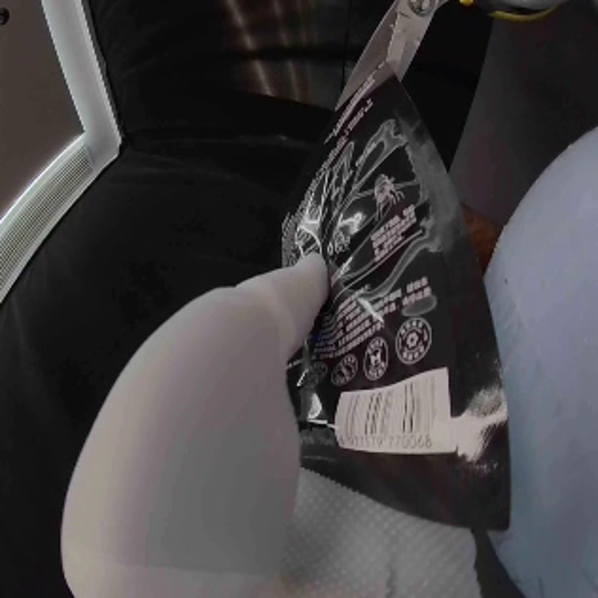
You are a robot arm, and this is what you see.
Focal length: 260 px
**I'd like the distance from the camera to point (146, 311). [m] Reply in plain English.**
The camera sees point (146, 311) at a depth of 0.710m.

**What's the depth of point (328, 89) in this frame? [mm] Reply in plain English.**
In camera coordinates, point (328, 89) has a depth of 935mm.

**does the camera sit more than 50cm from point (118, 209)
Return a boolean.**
True

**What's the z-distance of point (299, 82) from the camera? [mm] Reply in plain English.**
The depth of point (299, 82) is 921mm.

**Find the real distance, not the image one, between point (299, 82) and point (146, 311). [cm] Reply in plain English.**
From point (299, 82) to point (146, 311) it is 89.9cm.

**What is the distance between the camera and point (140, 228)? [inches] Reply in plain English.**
The distance from the camera to point (140, 228) is 35.0in.

